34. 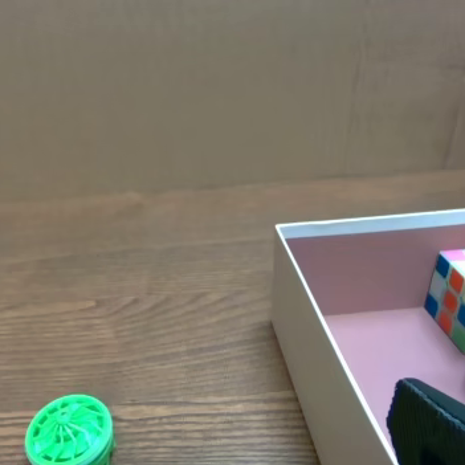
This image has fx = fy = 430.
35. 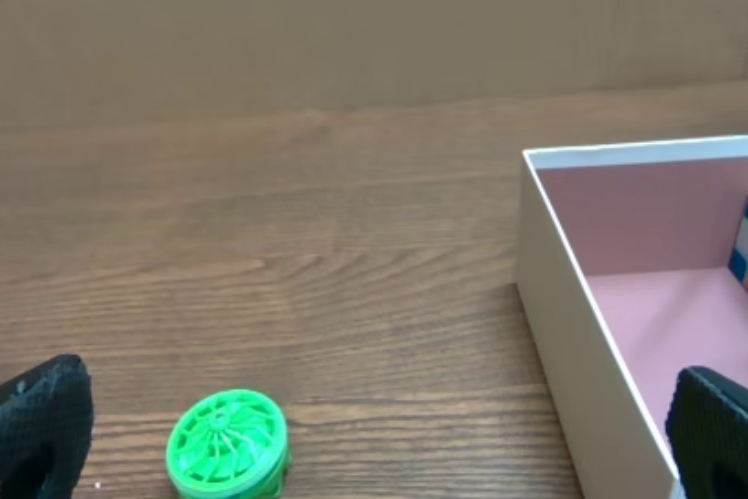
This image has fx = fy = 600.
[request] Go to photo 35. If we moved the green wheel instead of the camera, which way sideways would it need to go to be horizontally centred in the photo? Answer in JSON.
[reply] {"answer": "right"}
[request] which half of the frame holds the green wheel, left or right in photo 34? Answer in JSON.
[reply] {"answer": "left"}
